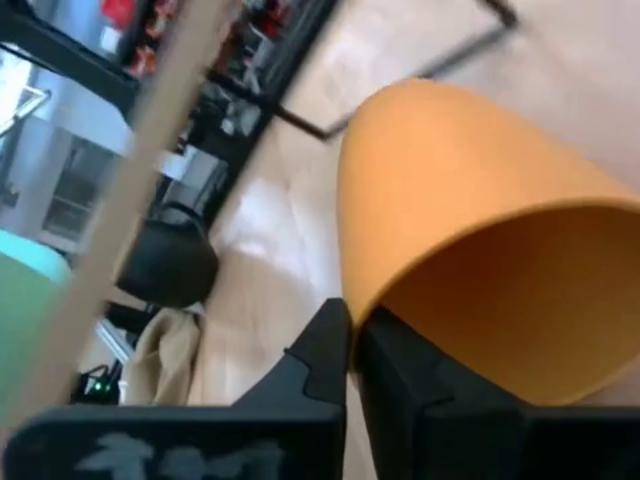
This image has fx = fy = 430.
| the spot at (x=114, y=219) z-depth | 13.3 centimetres |
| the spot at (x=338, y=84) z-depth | 45.0 centimetres |
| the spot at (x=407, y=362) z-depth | 7.1 centimetres |
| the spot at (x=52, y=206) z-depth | 446.7 centimetres |
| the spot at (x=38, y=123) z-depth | 453.5 centimetres |
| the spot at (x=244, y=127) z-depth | 63.5 centimetres |
